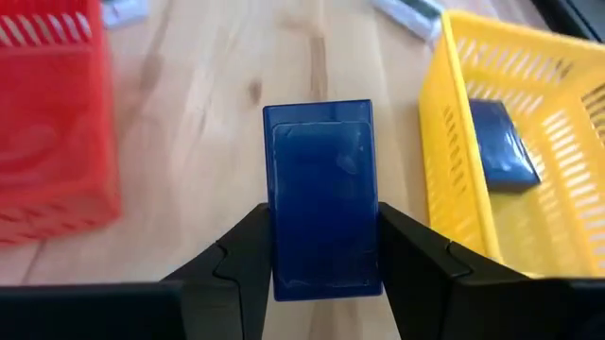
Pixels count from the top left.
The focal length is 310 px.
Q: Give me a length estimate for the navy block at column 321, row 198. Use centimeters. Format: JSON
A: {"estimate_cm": 6.1}
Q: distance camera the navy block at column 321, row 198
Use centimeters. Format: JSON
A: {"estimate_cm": 9.3}
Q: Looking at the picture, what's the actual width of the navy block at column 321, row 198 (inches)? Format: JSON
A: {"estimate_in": 1.3}
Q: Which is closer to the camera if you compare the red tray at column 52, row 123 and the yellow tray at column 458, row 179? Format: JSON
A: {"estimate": "yellow tray"}
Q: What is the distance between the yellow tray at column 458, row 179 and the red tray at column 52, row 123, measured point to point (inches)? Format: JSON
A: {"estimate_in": 8.0}
